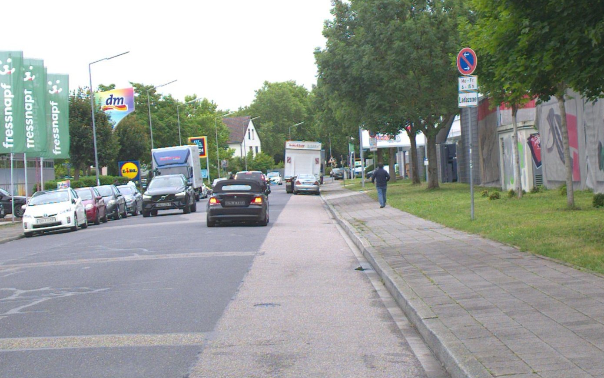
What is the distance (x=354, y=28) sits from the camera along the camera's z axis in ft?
218

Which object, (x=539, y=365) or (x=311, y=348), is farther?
(x=311, y=348)

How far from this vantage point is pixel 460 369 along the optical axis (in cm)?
1101

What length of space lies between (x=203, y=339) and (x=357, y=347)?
145cm

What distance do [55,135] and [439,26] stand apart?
54.6 ft

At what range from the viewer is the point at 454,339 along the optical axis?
39.9ft

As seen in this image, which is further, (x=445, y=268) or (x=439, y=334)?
(x=445, y=268)

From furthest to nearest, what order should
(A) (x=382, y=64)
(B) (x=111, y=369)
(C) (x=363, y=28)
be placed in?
(C) (x=363, y=28), (A) (x=382, y=64), (B) (x=111, y=369)

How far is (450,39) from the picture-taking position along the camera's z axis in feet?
206

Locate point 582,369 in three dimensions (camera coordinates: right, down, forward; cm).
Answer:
(189, 120, 1004)

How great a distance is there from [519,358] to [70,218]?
39.5 metres

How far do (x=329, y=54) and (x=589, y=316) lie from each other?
5338 centimetres

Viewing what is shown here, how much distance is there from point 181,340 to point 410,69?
166 feet

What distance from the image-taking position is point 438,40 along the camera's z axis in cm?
6281

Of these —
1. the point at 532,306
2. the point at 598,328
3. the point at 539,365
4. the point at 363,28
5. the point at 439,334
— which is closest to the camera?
the point at 539,365

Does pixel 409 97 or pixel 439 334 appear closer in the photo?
pixel 439 334

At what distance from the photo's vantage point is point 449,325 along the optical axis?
13413mm

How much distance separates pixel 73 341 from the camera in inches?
528

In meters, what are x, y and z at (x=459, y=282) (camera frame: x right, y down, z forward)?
(1.84, 1.08, 17.43)

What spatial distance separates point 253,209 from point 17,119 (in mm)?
19065

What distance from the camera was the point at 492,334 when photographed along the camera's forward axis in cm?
1232

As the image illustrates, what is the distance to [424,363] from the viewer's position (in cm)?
1186

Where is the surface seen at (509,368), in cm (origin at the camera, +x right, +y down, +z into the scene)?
(144, 123, 1031)
